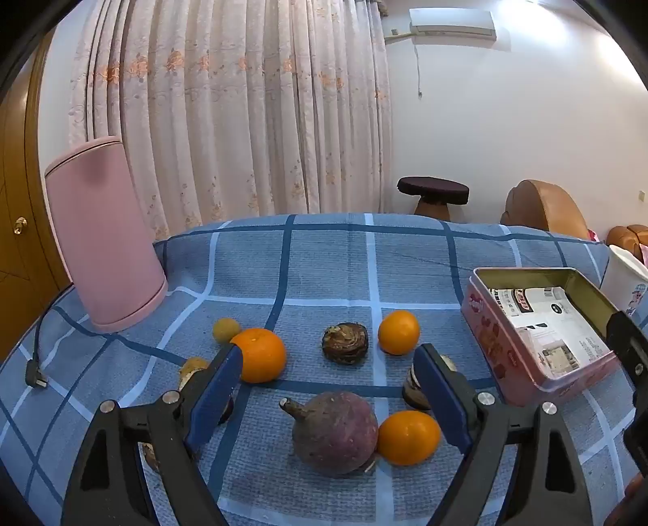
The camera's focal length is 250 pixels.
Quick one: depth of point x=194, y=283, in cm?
Point x=194, y=283 is at a depth of 30.6 cm.
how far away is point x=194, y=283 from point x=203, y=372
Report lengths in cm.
The distance of point x=203, y=372 from point x=194, y=283 is about 26.0 cm.
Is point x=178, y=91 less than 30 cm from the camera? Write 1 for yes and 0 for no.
0
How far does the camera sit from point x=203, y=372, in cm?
From the lens, point x=203, y=372 is about 8.4 cm away.
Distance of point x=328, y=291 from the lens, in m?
Seen from the camera, point x=328, y=291 lies at a depth of 0.274 m.
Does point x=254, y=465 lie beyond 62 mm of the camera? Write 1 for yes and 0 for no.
1
